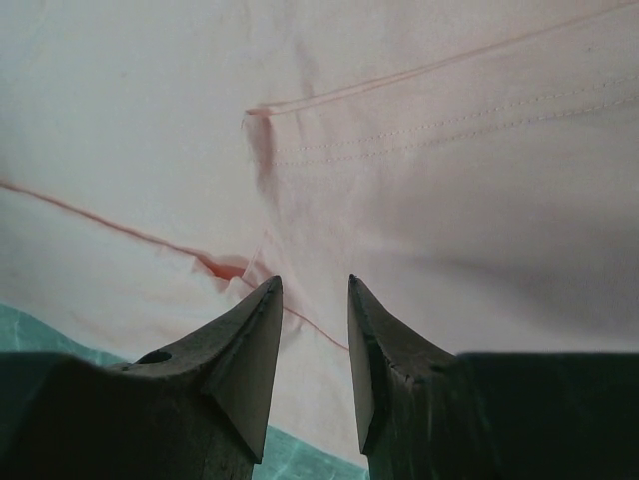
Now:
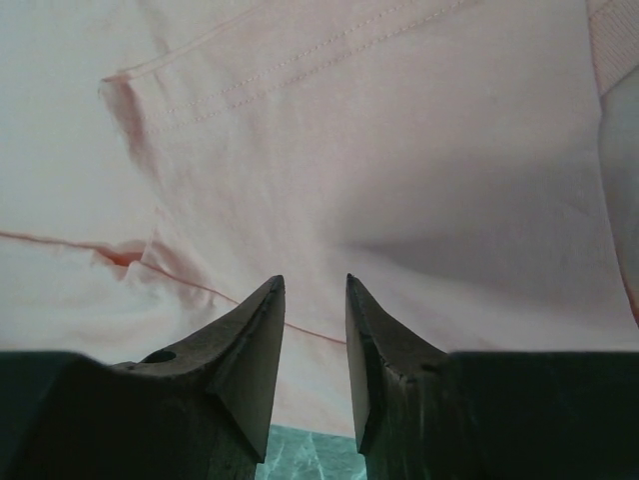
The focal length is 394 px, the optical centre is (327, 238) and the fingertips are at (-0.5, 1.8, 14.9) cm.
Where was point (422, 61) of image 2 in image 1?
[570, 147]
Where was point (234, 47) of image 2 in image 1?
[380, 104]
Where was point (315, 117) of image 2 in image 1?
[445, 179]
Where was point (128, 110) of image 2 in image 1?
[264, 142]
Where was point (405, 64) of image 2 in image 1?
[550, 146]
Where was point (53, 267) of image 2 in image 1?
[152, 264]
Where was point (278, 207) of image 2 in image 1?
[387, 253]
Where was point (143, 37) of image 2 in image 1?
[292, 80]
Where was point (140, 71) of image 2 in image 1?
[282, 109]
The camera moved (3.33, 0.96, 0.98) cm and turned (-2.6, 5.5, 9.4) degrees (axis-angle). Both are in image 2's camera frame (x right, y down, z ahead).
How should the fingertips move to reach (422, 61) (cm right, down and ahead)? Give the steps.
In image 1: (570, 147)
Lens distortion: small
Without the rotation = (570, 147) rotated by (2.6, -5.5, -9.4) degrees = (505, 99)
Shift in x = 505 - 422 = 83 px
Pixels from centre = 505 - 327 = 178 px
Depth = (focal length × move right - pixels from centre × move ahead) / shift = (394 × 3.33 - 178 × 0.98) / 83 = (1312.02 - 174.44) / 83 = 1137.58 / 83 = 13.7 cm
Right of the camera = (x - centre x) × depth / focal length = (422 - 327) × 13.7 / 394 = 3.3 cm
Down from the camera = (y - centre y) × depth / focal length = (61 - 238) × 13.7 / 394 = -6.2 cm
From the fingertips = (right, down, depth) - fingertips = (3.3, -6.2, 13.7) - (-0.5, 1.8, 14.9) = (3.8, -8.0, -1.2) cm
Between the fingers? no
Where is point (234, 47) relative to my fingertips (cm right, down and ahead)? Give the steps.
In image 1: (380, 104)
Lens distortion: small
Without the rotation = (380, 104) rotated by (2.6, -5.5, -9.4) degrees = (318, 81)
Shift in x = 318 - 234 = 84 px
Pixels from centre = 318 - 327 = -9 px
Depth = (focal length × move right - pixels from centre × move ahead) / shift = (394 × 3.33 - (-9) × 0.98) / 84 = (1312.02 - (-8.82)) / 84 = 1320.84 / 84 = 15.7 cm
Right of the camera = (x - centre x) × depth / focal length = (234 - 327) × 15.7 / 394 = -3.7 cm
Down from the camera = (y - centre y) × depth / focal length = (47 - 238) × 15.7 / 394 = -7.6 cm
From the fingertips = (right, down, depth) - fingertips = (-3.7, -7.6, 15.7) - (-0.5, 1.8, 14.9) = (-3.2, -9.4, 0.8) cm
Between the fingers? no
